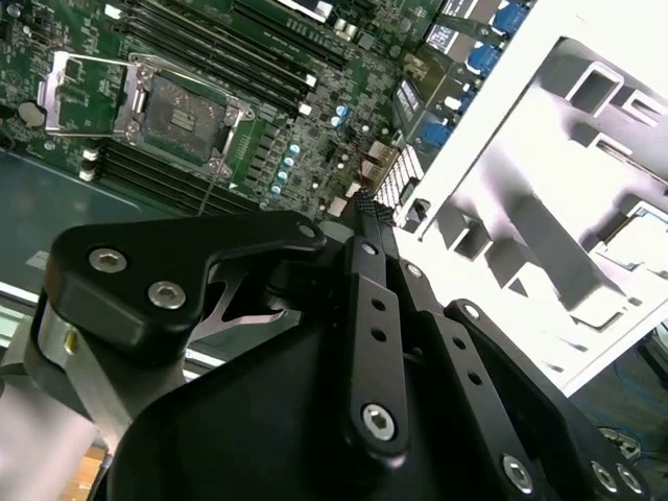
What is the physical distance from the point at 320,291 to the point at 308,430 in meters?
0.049

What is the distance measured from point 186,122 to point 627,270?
0.433 m

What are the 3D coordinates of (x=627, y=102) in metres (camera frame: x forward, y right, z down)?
(0.310, 0.224, -0.110)

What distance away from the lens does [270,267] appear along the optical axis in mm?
106

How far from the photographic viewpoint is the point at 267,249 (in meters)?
0.100

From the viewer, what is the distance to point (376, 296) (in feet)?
0.314

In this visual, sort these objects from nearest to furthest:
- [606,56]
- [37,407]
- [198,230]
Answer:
[198,230] < [606,56] < [37,407]

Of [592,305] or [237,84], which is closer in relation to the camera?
[592,305]

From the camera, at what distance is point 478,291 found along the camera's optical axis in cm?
44.6

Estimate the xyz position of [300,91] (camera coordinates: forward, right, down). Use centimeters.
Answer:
(31.8, -2.5, -12.1)

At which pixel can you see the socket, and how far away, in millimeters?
[179,110], 332 millimeters

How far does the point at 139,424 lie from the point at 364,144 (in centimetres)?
30.9

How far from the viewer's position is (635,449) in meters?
1.911

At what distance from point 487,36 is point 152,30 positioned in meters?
0.238

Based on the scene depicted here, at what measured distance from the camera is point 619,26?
0.305 meters

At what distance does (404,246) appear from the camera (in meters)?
0.418

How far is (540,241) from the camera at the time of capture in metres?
0.342

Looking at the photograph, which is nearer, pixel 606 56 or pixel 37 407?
pixel 606 56
